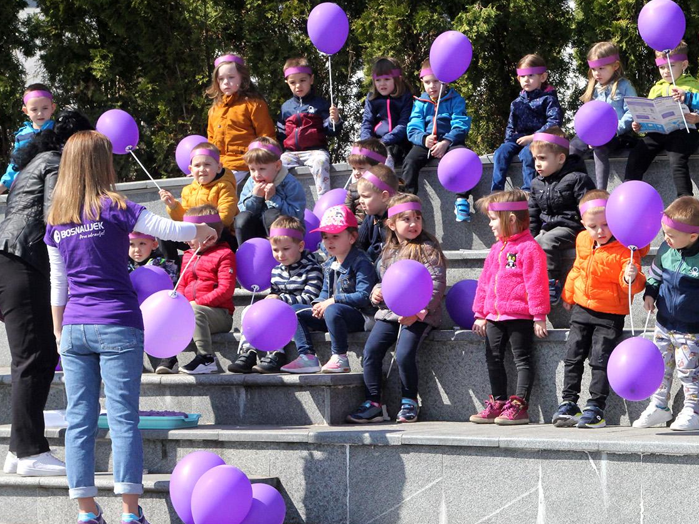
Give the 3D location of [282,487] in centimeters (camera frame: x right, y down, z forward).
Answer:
(-32, 108, 1201)

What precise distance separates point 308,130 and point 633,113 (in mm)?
3894

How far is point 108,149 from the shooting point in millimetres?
10939

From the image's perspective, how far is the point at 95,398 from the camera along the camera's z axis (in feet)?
36.4

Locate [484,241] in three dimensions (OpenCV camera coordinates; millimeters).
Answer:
(893, -135, 16575)

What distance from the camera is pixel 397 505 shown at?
38.0 ft

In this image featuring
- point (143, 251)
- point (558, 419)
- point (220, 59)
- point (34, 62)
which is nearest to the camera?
point (558, 419)

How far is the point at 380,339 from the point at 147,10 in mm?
8811

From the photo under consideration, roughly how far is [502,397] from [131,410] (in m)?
2.49

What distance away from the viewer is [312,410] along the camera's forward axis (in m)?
12.9

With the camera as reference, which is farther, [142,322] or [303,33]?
[303,33]

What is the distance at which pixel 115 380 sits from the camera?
427 inches

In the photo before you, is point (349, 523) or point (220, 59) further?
point (220, 59)

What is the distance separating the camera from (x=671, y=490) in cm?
1054

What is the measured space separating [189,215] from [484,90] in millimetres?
5559

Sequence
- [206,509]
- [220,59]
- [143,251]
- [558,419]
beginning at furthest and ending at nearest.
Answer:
[220,59]
[143,251]
[558,419]
[206,509]

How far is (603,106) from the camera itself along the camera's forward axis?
15027mm

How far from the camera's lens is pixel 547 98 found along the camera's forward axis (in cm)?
1681

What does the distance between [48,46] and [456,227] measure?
636 cm

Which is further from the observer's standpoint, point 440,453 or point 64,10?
point 64,10

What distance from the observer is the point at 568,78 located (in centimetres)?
2024

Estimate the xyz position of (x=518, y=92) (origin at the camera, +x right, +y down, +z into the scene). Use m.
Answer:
(1.34, -1.34, 19.78)

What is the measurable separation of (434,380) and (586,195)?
128 cm
